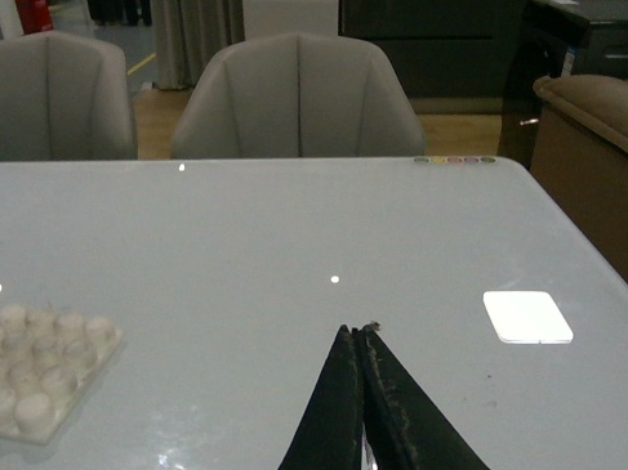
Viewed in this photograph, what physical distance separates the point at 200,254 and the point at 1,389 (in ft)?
0.913

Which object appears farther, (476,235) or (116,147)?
(116,147)

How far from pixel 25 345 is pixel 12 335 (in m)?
0.022

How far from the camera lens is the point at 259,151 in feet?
3.354

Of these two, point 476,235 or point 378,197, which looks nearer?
point 476,235

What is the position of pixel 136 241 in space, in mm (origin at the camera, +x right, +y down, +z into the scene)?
(-236, 8, 671)

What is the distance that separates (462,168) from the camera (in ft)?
2.804

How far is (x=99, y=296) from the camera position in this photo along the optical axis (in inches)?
22.32

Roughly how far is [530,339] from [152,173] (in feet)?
2.065

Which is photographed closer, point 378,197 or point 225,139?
point 378,197

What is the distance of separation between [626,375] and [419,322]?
0.618ft

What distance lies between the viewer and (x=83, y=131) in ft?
3.355

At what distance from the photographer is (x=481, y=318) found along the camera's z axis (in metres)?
0.542

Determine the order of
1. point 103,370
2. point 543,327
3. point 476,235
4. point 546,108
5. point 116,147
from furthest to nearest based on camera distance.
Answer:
point 546,108, point 116,147, point 476,235, point 543,327, point 103,370

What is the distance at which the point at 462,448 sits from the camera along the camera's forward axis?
2.74 inches

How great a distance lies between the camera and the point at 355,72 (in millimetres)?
994

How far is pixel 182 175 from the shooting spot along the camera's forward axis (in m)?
0.846

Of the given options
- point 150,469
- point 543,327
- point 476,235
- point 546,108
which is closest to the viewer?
point 150,469

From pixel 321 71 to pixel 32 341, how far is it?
0.732 m

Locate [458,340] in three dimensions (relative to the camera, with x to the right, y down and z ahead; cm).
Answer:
(14.2, 10.4, 51.4)

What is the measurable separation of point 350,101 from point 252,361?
64.9 centimetres

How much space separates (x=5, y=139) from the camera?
105.9 centimetres

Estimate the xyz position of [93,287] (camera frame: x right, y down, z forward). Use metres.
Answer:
(-0.255, 0.061, 0.584)
